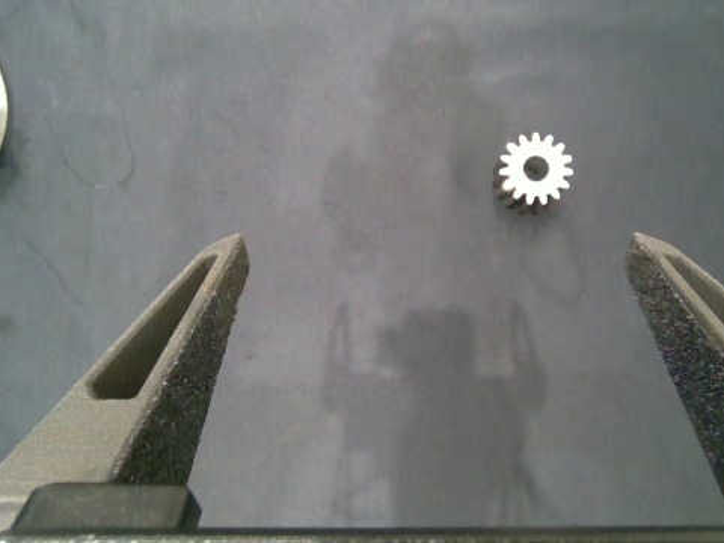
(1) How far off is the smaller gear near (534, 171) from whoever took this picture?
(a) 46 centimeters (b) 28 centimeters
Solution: b
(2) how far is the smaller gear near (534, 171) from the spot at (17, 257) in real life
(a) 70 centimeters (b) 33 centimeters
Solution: b
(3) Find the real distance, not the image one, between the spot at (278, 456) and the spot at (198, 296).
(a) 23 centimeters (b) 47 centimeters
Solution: a
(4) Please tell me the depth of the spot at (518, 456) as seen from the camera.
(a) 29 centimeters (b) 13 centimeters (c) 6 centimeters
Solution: a
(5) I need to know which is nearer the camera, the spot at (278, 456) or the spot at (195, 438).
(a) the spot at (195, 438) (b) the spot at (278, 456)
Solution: a
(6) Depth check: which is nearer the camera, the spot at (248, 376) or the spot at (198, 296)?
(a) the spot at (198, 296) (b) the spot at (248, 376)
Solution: a
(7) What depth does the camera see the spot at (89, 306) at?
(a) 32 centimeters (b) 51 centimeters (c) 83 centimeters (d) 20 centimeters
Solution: a
